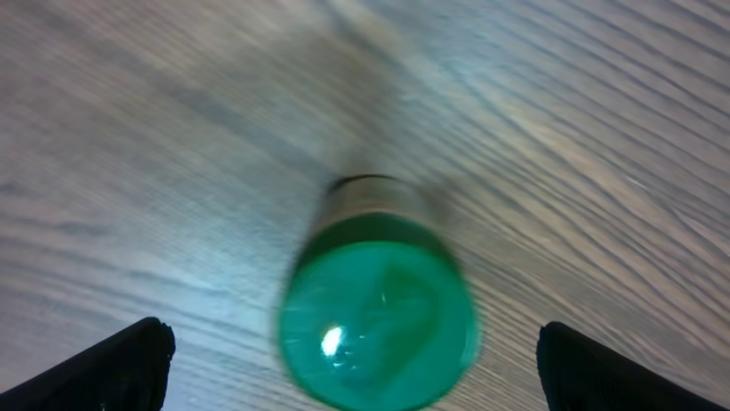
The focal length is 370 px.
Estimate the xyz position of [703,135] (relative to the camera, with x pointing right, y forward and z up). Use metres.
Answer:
(0.166, 0.178, 0.033)

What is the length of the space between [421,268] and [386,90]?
98mm

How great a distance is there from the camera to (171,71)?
174 mm

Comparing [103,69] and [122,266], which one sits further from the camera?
[122,266]

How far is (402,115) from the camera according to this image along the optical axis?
0.18m

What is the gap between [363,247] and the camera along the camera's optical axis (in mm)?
107

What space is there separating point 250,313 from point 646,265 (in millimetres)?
220

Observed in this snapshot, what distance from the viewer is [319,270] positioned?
0.11m

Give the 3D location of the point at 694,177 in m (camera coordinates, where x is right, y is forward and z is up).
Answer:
(0.167, 0.184, 0.013)

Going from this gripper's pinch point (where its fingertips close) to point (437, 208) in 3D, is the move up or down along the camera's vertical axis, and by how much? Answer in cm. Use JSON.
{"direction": "up", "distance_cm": 3.3}

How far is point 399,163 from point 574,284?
119mm

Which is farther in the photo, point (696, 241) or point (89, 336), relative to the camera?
point (89, 336)

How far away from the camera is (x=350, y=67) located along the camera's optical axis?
0.17 metres

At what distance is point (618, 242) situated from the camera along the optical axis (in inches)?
7.67

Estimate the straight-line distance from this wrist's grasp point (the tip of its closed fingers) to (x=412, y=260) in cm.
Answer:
2.7

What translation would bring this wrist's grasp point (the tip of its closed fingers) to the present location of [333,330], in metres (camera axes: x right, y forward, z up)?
(-0.008, 0.019, -0.004)

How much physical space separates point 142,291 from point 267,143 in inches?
4.51

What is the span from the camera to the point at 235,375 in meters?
0.22

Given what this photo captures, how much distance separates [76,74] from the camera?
6.88 inches

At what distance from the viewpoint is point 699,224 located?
191 millimetres

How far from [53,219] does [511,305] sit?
0.26 meters

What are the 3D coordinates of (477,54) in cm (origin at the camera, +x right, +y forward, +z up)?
(5.3, 16.9, 6.9)

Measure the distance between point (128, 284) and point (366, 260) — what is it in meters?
0.17

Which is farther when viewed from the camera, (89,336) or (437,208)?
(89,336)

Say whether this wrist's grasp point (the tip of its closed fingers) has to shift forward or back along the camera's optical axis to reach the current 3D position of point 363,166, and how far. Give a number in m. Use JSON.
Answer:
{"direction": "forward", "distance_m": 0.090}
